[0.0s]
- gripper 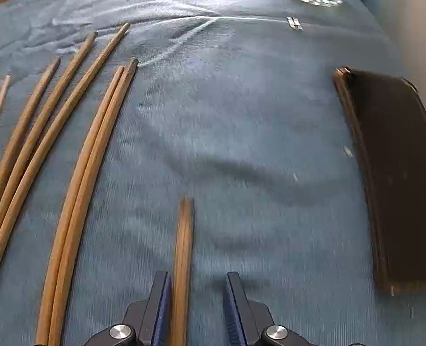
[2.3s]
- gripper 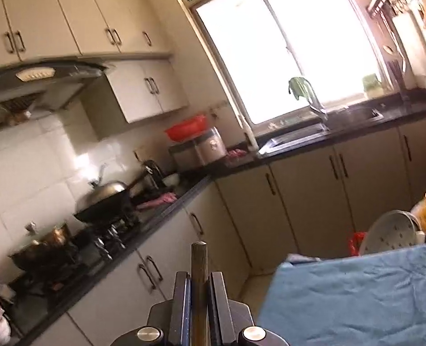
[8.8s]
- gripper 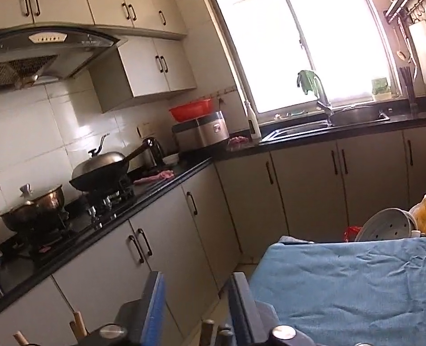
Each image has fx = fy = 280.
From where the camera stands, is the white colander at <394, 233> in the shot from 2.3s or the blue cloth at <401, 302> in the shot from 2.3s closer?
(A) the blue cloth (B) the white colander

A

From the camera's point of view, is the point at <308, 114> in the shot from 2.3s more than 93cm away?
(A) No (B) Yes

B

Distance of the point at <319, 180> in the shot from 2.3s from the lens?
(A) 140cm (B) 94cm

A

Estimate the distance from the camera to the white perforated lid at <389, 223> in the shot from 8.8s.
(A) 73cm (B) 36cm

A

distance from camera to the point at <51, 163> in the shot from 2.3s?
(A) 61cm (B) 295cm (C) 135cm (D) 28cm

C

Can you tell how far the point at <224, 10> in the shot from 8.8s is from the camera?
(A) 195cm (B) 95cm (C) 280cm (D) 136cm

A

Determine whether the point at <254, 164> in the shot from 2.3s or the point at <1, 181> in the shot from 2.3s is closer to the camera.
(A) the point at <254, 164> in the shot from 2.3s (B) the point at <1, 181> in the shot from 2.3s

B

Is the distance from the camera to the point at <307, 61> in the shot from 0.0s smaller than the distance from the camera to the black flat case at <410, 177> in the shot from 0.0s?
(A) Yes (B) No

B

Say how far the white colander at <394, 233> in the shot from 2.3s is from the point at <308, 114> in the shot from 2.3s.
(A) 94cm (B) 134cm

B

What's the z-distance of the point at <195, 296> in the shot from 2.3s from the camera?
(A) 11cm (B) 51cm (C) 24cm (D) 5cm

A

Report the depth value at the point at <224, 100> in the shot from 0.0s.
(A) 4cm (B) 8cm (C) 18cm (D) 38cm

C

